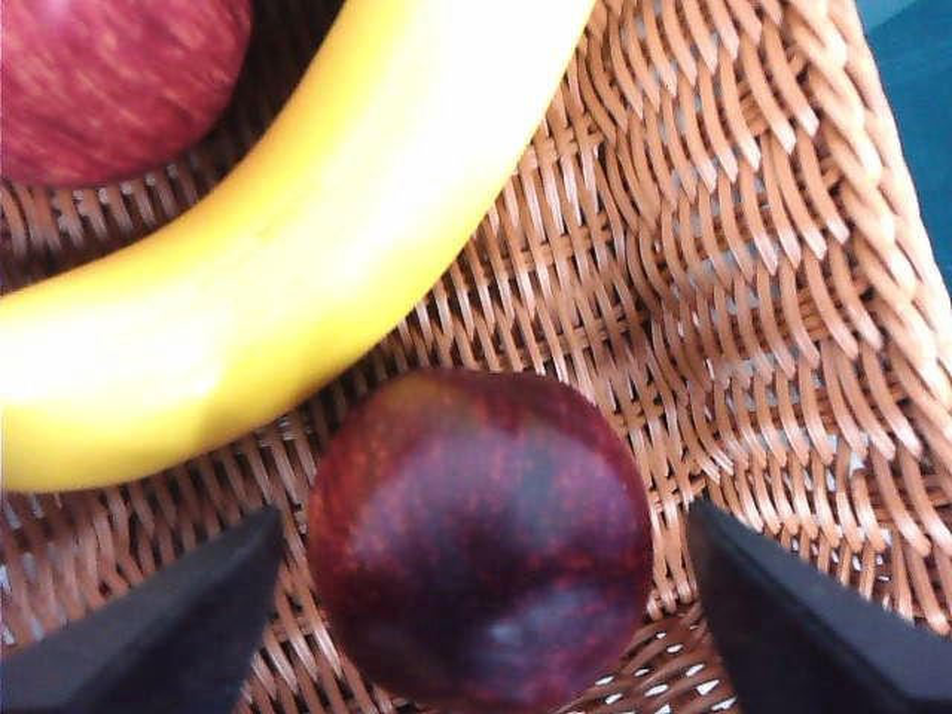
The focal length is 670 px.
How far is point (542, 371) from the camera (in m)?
0.168
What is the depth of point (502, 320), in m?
0.168
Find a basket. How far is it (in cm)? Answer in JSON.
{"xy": [744, 298], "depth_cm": 14.4}
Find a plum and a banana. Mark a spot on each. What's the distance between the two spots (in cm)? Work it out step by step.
Plum: at (479, 540), depth ≈ 9.8 cm
Banana: at (284, 253), depth ≈ 11.8 cm
Gap in the image plane ≈ 5.6 cm
Depth gap = 11.8 − 9.8 = 2.0 cm
Total distance = √(gap in the image plane² + depth gap²) = √(5.6² + 2.0²) = 5.9 cm
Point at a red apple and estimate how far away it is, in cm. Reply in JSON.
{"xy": [112, 76], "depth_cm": 10.3}
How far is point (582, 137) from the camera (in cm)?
16.6
